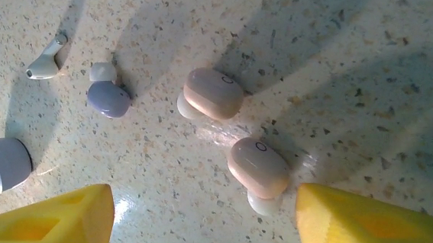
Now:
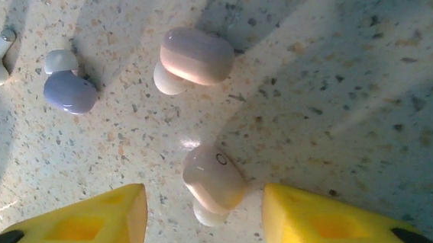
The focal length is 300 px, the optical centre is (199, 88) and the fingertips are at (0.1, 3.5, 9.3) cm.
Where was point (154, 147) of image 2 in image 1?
[173, 153]
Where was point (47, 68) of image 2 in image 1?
[92, 76]
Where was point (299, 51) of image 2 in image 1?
[297, 103]
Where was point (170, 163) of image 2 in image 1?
[184, 168]
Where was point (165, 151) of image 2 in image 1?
[181, 158]
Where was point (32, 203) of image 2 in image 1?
[68, 176]
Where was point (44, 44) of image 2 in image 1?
[90, 52]
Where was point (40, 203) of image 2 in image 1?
[74, 177]
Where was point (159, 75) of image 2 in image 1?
[181, 101]
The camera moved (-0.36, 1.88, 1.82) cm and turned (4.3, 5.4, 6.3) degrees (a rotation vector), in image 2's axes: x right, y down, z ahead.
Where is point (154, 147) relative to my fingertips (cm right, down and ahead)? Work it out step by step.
In image 1: (173, 153)
Lens distortion: small
With the camera's turn undone = (173, 153) rotated by (-4.3, -5.4, -6.3) degrees = (152, 182)
Parallax in y = 182 - 147 = 35 px
Pixels from centre = 182 - 88 = 94 px
Depth = (focal length * move down - pixels from centre * move ahead) / parallax = (300 * 1.88 - 94 * 1.82) / 35 = (564 - 171.08) / 35 = 392.92 / 35 = 11.2 cm
Right of the camera = (x - centre x) * depth / focal length = (154 - 199) * 11.2 / 300 = -1.7 cm
Down from the camera = (y - centre y) * depth / focal length = (147 - 88) * 11.2 / 300 = 2.2 cm
From the fingertips = (right, down, depth) - fingertips = (-1.7, 2.2, 11.2) - (0.1, 3.5, 9.3) = (-1.8, -1.3, 1.9) cm
Would the fingertips close on that exact spot? no
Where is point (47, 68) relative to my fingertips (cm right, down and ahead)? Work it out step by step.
In image 1: (92, 76)
Lens distortion: small
With the camera's turn undone = (92, 76) rotated by (-4.3, -5.4, -6.3) degrees = (59, 112)
Parallax in y = 112 - 68 = 44 px
Pixels from centre = 112 - 88 = 24 px
Depth = (focal length * move down - pixels from centre * move ahead) / parallax = (300 * 1.88 - 24 * 1.82) / 44 = (564 - 43.68) / 44 = 520.32 / 44 = 11.8 cm
Right of the camera = (x - centre x) * depth / focal length = (47 - 199) * 11.8 / 300 = -6.0 cm
Down from the camera = (y - centre y) * depth / focal length = (68 - 88) * 11.8 / 300 = -0.8 cm
From the fingertips = (right, down, depth) - fingertips = (-6.0, -0.8, 11.8) - (0.1, 3.5, 9.3) = (-6.1, -4.3, 2.5) cm
Would the fingertips close on that exact spot? no
